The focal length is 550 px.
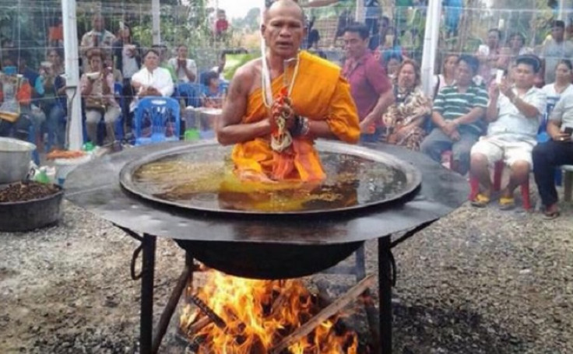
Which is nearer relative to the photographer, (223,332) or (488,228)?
(223,332)

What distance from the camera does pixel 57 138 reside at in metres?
9.35

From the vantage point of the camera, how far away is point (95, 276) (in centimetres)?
448

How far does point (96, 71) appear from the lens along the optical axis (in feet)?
29.4

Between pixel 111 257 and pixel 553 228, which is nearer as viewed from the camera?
pixel 111 257

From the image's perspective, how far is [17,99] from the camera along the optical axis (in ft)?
27.5

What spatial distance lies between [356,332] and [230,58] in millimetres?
7012

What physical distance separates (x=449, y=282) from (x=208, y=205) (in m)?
2.68

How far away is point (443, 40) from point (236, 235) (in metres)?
7.16

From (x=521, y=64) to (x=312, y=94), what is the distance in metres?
4.92

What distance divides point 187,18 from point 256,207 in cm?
892

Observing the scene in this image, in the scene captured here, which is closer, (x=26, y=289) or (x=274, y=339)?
(x=274, y=339)

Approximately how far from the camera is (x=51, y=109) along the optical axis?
364 inches

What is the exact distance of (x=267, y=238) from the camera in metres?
2.06

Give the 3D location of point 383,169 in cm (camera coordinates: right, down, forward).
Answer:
(60, -4, 335)

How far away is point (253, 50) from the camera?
1070 cm

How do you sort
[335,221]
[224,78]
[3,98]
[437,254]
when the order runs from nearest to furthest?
[335,221] < [437,254] < [3,98] < [224,78]

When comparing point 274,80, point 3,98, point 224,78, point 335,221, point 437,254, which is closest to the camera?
point 335,221

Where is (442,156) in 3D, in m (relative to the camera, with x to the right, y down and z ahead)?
(2.12, -0.27, 7.40)

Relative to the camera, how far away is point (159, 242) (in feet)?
17.4

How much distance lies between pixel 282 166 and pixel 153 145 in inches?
43.3

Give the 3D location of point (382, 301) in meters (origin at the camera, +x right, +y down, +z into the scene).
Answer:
(0.47, 0.60, 2.64)

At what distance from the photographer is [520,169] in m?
6.71
